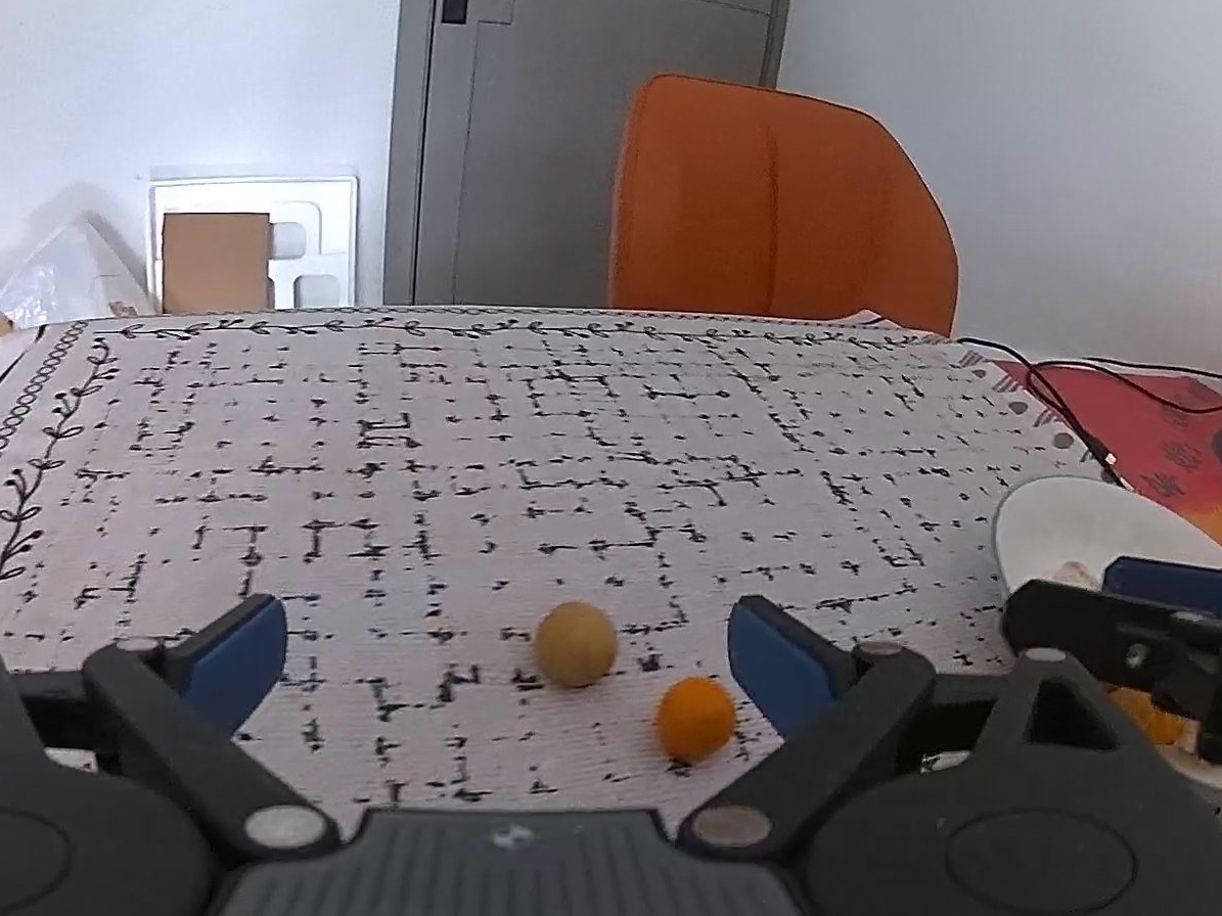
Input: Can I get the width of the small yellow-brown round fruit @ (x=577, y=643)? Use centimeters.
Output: Approx. 2.7 cm
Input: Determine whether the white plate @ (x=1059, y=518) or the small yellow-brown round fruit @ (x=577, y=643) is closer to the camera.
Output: The small yellow-brown round fruit
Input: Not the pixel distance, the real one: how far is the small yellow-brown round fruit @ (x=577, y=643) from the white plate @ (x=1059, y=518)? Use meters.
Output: Approx. 0.257 m
